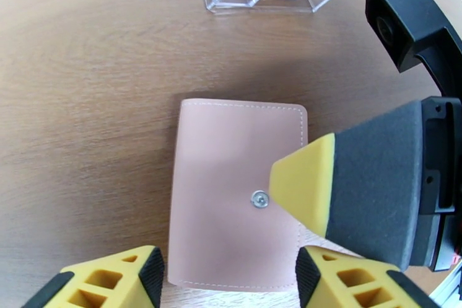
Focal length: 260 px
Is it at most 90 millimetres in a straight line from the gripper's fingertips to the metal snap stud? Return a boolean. True
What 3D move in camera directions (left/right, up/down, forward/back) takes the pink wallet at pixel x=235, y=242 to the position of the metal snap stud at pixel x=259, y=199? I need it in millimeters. Right 12 millimetres / up 21 millimetres / forward 5 millimetres.
